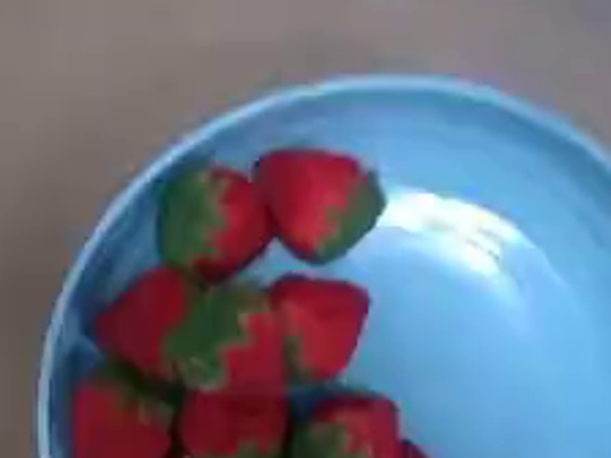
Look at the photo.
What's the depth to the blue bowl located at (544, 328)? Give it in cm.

The depth is 32.0 cm.

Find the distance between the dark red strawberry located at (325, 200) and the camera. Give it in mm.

The camera is 284 mm from the dark red strawberry located at (325, 200).

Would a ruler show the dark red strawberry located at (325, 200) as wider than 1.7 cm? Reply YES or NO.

YES

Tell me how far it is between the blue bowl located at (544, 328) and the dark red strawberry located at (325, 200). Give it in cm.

Estimated: 8.3 cm.

